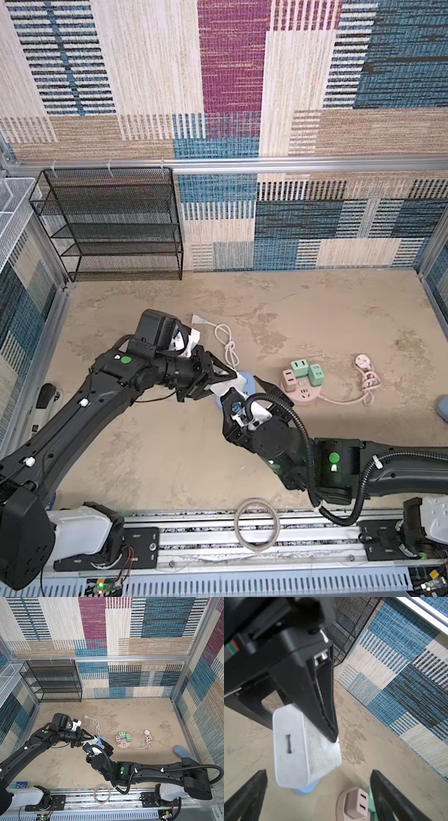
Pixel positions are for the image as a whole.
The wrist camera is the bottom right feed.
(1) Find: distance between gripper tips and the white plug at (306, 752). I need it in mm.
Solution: The gap from the gripper tips to the white plug at (306, 752) is around 25 mm.
